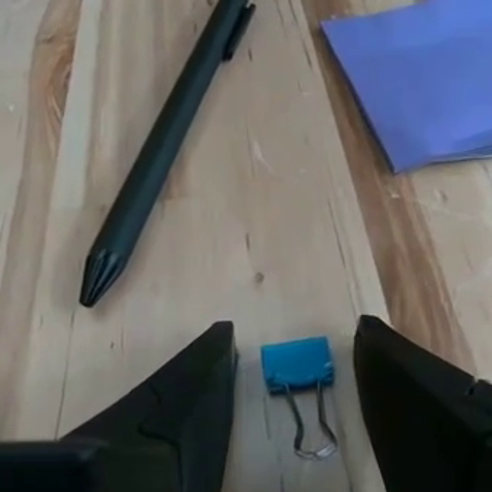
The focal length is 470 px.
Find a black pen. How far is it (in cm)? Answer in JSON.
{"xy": [124, 224], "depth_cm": 13.7}
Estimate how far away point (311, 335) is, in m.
0.124
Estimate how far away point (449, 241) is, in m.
0.135
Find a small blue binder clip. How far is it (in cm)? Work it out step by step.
Position in the image: (298, 370)
Endpoints: (293, 342), (312, 459)
Apparent size = √((312 − 293)² + (459 − 342)²) = 119 px
Actual size ≈ 2.8 cm
Depth = focal length × actual size ÷ apparent size = 470 × 2.8 ÷ 119 = 11.1 cm
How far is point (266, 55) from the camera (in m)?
0.179
